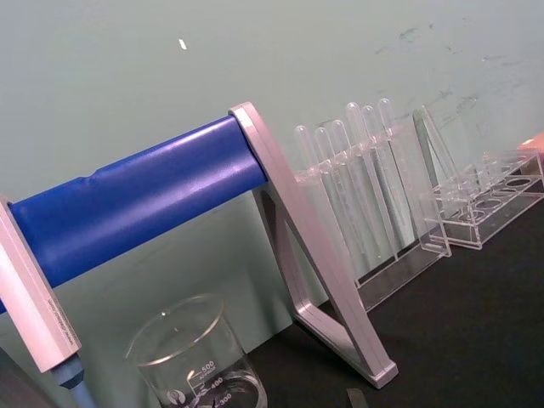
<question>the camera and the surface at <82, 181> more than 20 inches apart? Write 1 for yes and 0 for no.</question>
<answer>0</answer>
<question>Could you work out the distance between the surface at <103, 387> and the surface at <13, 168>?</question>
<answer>10.9 inches</answer>
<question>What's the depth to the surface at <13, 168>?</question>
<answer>14.4 inches</answer>
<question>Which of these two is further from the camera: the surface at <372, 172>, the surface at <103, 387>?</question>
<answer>The surface at <372, 172></answer>
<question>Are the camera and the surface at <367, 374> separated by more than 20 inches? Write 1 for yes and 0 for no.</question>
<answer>0</answer>
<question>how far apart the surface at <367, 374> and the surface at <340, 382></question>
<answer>1.5 inches</answer>
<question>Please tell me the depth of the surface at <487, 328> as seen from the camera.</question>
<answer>14.0 inches</answer>
